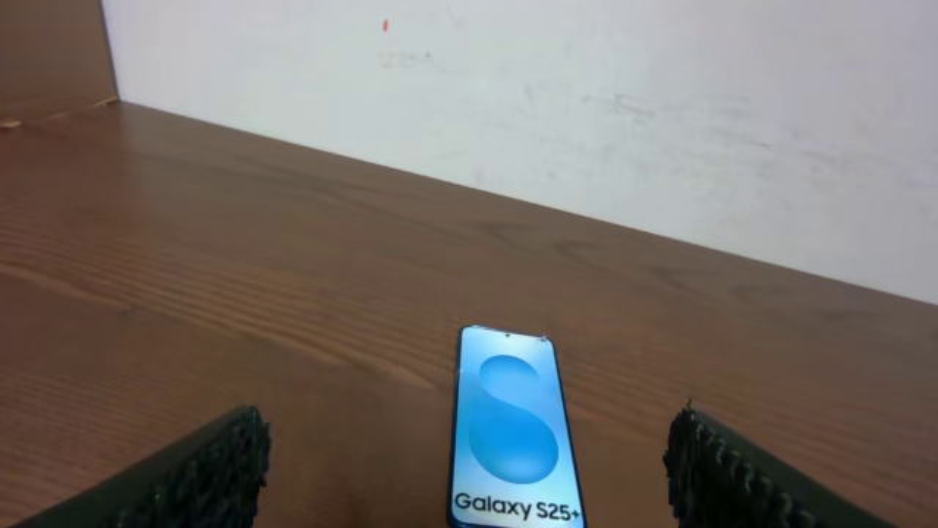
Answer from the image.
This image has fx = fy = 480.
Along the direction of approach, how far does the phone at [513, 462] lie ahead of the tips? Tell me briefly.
Close to 0.128 m.
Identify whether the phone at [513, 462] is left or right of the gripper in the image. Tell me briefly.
Going by the photo, right.
